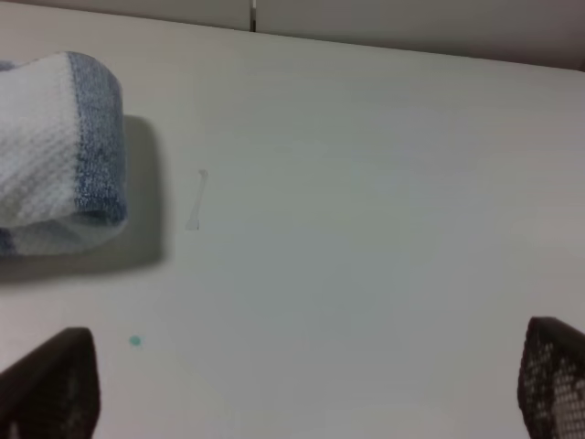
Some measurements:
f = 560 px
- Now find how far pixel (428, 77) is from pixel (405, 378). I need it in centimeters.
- 35.8 cm
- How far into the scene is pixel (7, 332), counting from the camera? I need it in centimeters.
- 38.8 cm
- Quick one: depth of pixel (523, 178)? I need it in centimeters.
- 52.8 cm
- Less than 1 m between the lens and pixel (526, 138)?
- yes
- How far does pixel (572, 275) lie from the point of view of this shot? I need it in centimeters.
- 45.9 cm
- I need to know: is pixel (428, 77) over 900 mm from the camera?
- no
